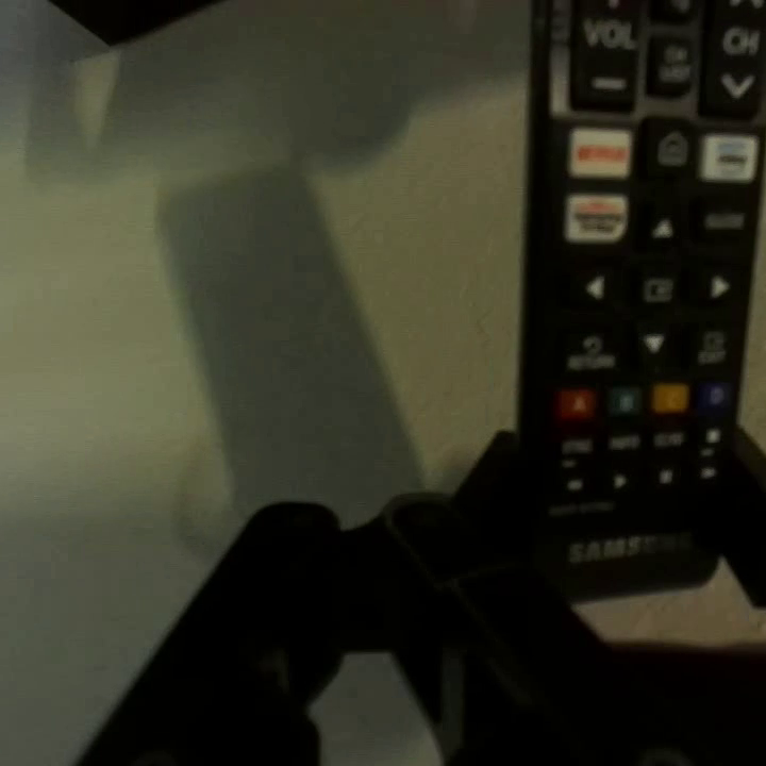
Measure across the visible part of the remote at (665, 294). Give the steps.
True span ≈ 4.1 cm
Edge pixels: (524, 289), (748, 297)
Span in pixels = √((748 - 524)² + (297 - 289)²) = 224 px
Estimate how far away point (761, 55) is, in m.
0.129
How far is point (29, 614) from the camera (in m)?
0.337
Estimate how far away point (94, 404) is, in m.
0.351
